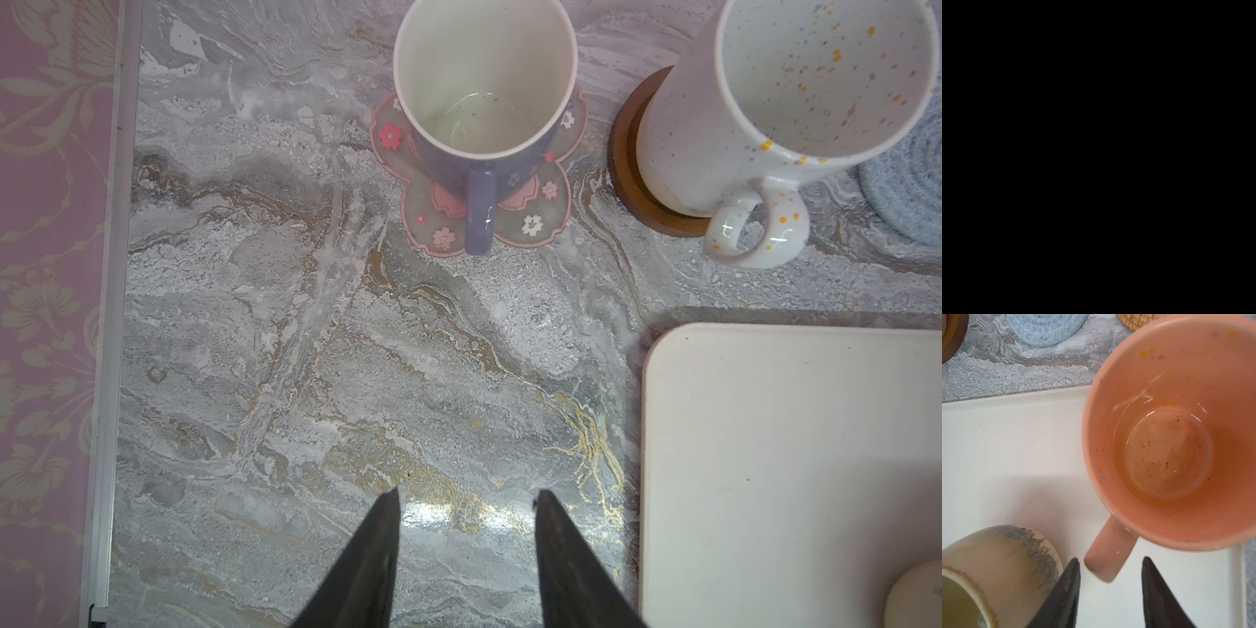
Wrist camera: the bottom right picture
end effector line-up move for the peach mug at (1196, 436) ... right 7.5 cm / up 4.2 cm
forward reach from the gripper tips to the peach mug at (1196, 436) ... 8.1 cm
